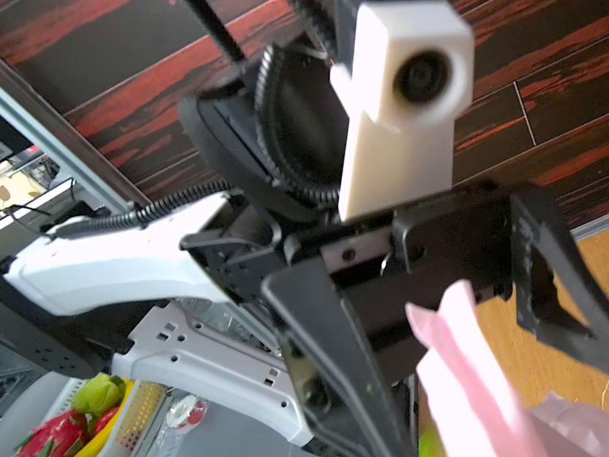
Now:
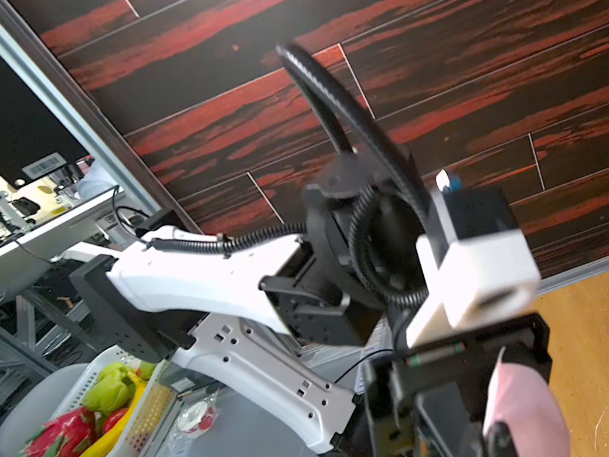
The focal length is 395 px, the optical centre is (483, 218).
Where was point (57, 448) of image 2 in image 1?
[48, 453]
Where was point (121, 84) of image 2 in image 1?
[49, 55]
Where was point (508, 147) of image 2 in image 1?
[492, 99]
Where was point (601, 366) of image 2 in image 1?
hidden
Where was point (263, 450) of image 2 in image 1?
[254, 441]
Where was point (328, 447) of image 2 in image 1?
[308, 437]
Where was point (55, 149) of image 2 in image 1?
out of view
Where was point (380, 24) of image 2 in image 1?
out of view
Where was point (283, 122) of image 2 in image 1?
hidden
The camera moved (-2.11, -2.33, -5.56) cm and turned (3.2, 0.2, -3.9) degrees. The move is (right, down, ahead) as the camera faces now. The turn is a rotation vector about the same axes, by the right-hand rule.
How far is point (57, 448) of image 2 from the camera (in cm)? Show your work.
In image 1: (48, 453)
Lens distortion: small, but non-square pixels can throw off triangulation
Depth by eye: about 79.7 cm
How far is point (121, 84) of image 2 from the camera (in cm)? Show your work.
In image 1: (49, 55)
Lens distortion: small, but non-square pixels can throw off triangulation
Depth by eye: about 56.2 cm
